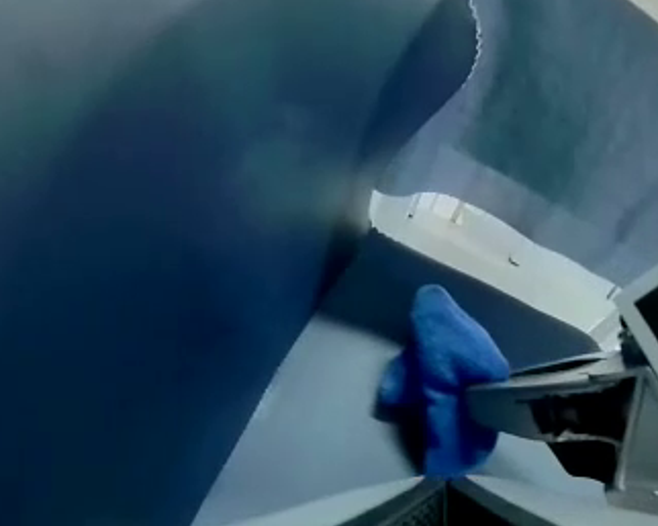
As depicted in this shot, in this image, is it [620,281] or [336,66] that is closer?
[336,66]

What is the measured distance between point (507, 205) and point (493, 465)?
346 mm

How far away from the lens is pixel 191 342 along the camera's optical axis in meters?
0.134

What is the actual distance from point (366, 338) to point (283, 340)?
7.9 cm

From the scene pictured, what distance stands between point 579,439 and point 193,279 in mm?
187

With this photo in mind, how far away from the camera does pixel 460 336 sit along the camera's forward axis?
200mm

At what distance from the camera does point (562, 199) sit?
0.341 m

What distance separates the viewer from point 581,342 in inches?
12.22

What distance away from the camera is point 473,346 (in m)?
0.192

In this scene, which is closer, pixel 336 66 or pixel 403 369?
pixel 336 66

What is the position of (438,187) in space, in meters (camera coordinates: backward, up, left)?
(-0.425, 0.113, -0.149)

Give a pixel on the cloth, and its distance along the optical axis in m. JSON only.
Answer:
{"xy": [440, 375], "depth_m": 0.189}

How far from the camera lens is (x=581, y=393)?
97 millimetres

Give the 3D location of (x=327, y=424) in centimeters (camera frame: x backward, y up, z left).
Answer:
(-21.2, -11.6, 0.6)

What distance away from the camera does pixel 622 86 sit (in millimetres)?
227

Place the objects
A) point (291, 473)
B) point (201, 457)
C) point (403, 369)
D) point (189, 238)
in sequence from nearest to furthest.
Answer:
point (189, 238)
point (201, 457)
point (291, 473)
point (403, 369)

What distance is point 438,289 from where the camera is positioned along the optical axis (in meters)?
0.229

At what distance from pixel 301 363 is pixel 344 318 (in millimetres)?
61
